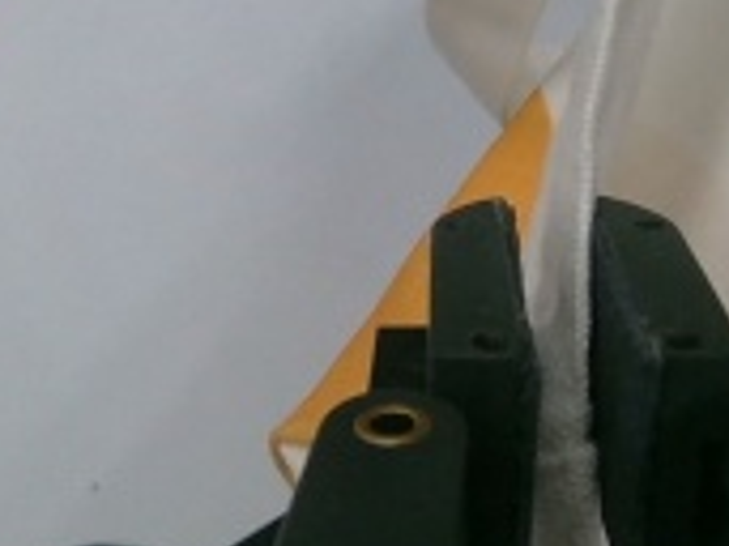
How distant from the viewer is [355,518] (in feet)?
0.21

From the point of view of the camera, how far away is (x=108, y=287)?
26.3 cm

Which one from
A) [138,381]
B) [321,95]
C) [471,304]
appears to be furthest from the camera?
[321,95]

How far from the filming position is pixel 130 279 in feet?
0.86

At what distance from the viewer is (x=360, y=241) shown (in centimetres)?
24.9

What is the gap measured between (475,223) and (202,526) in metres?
0.14

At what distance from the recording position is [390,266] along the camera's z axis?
0.24 metres

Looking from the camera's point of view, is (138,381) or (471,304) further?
(138,381)

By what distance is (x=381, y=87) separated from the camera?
27.1cm

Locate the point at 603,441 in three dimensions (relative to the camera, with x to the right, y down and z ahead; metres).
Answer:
(0.023, 0.016, 0.087)

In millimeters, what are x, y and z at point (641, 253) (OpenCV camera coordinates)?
(28, -2, 91)

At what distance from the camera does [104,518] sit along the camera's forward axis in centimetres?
23.2

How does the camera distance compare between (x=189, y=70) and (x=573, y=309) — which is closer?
(x=573, y=309)

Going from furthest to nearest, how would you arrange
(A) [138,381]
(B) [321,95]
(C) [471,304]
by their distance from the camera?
(B) [321,95] → (A) [138,381] → (C) [471,304]

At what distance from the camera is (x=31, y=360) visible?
0.849 ft

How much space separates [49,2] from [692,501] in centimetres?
30.4

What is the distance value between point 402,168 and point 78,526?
0.400 feet

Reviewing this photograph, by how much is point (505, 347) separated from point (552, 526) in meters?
0.02

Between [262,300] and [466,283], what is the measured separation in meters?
0.16

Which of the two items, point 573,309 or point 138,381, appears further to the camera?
point 138,381

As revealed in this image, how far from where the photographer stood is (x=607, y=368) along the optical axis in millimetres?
87

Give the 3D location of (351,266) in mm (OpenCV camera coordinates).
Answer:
(-3, -2, 246)
